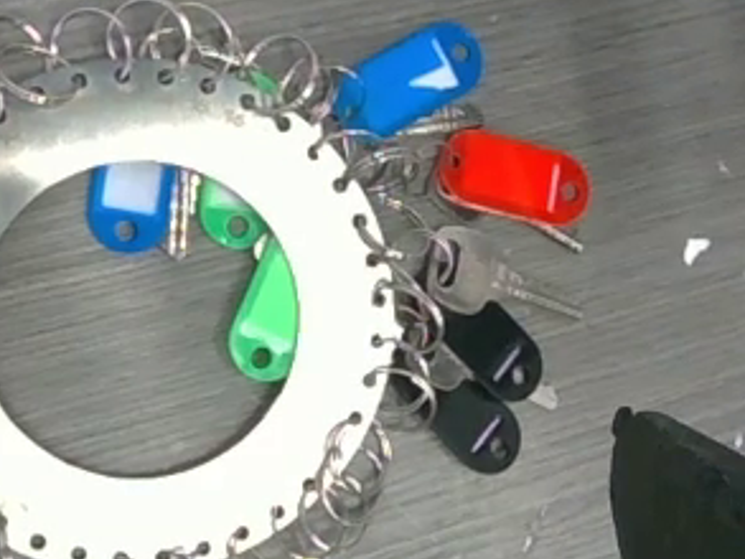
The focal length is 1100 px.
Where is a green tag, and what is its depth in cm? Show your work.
Position in the image: (268, 316)
Opposite edges: (255, 380), (279, 247)
Apparent size = sqrt((279 - 255)^2 + (380 - 247)^2) = 135 px
Actual size: about 3.7 cm
Distance = focal length * actual size / apparent size = 1100 * 3.7 / 135 = 30.1 cm
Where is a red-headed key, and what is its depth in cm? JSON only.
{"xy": [514, 179], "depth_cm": 31.6}
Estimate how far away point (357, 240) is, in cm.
30.6
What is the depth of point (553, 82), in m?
0.327
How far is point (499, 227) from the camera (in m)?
0.325
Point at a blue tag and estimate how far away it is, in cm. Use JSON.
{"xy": [418, 74], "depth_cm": 30.6}
